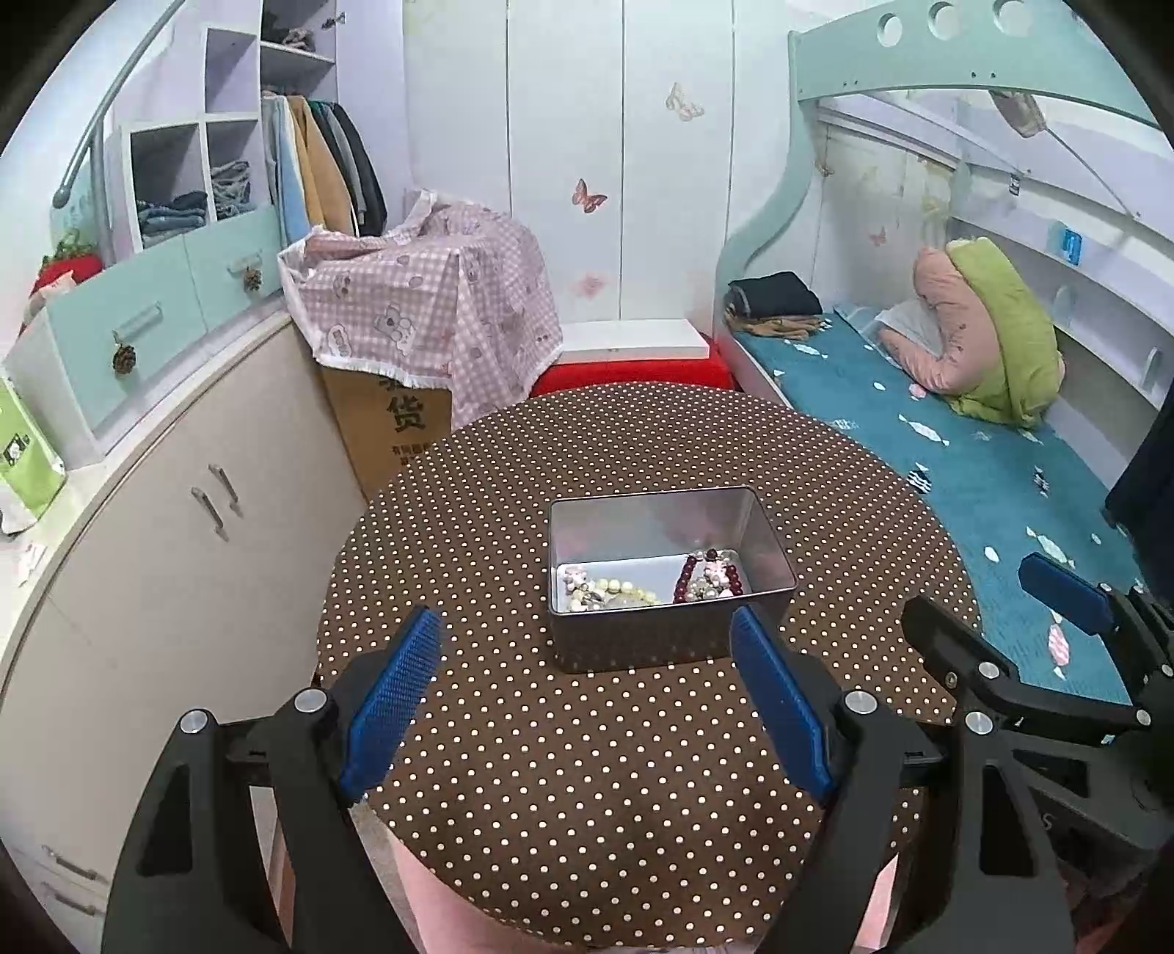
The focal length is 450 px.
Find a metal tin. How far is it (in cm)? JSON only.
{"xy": [629, 528], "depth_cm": 32.7}
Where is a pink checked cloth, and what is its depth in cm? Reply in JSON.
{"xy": [446, 303], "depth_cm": 89.3}
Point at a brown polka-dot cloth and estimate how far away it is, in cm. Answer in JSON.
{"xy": [605, 809], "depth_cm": 20.9}
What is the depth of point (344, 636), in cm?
29.7
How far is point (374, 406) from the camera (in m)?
1.088
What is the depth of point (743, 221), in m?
1.457
